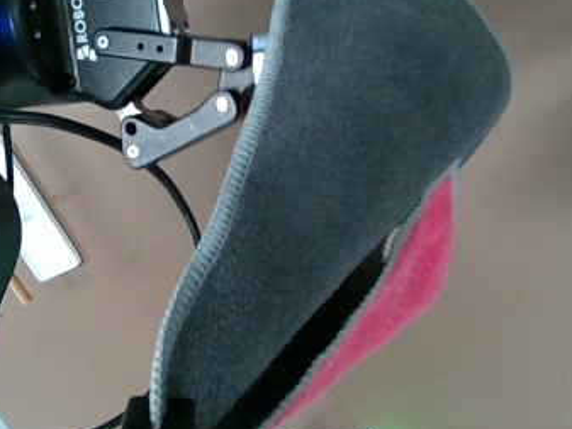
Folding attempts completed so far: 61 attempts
Please report the distance between the lens and the spot at (99,185).
84.2cm
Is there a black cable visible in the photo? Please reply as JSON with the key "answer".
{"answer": "yes"}
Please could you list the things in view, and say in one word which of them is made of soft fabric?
Cloth
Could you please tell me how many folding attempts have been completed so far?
So far, 61 folding attempts have been completed.
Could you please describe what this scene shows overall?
A grey cloth with pale overlocked edges is held up in front of the camera, with a pink section visible behind it. A black robotic gripper with metal linkages is at the upper left, along with a black cable. The background is a plain brownish surface with a white object at the left.
